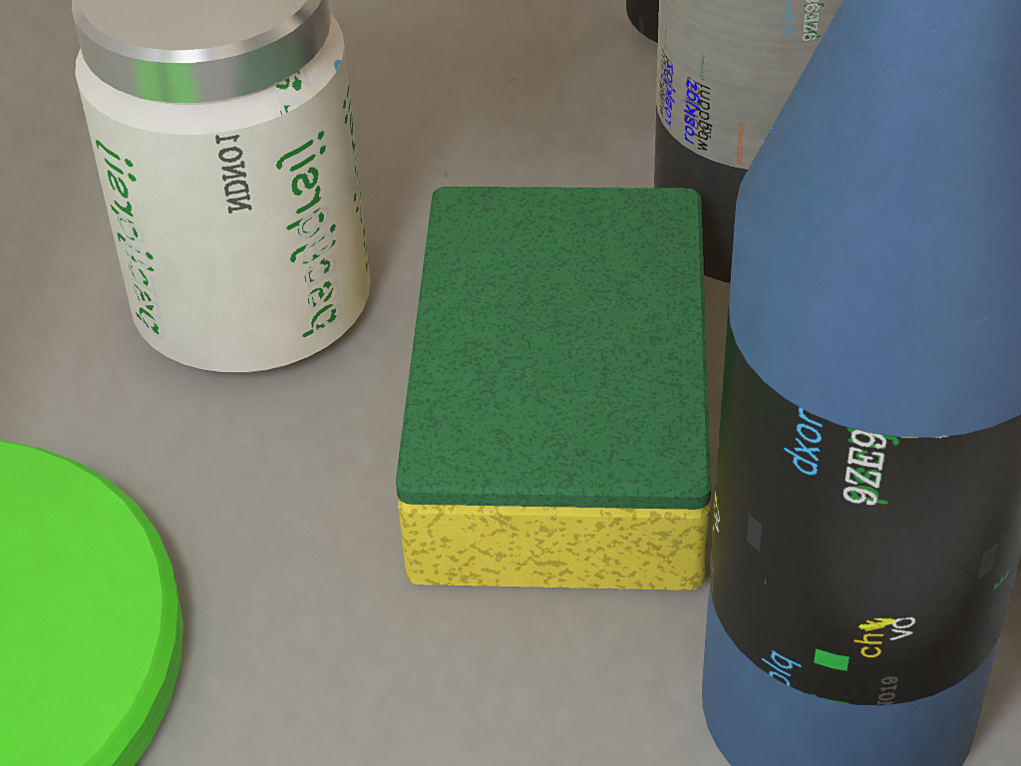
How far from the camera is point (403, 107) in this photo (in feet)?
1.871

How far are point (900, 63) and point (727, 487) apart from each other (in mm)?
101

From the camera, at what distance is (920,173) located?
0.920ft

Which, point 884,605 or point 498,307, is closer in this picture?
point 884,605

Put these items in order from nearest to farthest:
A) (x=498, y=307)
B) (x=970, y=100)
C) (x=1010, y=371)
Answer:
(x=970, y=100)
(x=1010, y=371)
(x=498, y=307)

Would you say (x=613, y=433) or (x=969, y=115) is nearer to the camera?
(x=969, y=115)

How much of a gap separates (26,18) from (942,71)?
412mm

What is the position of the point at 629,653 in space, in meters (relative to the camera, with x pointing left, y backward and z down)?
(-0.027, -0.420, 0.061)

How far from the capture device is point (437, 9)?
0.608m

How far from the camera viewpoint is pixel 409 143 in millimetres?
557

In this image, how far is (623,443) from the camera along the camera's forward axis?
41.8 cm

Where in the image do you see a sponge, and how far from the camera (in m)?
[558, 392], 0.430 m

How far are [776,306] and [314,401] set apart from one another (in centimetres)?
20.1

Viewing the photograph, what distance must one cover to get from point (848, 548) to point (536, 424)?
4.33 inches

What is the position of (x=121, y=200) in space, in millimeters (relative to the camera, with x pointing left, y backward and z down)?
(95, -453, -44)

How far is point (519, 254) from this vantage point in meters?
0.465

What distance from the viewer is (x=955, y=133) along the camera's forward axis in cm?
27.7

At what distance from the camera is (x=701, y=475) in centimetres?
41.0
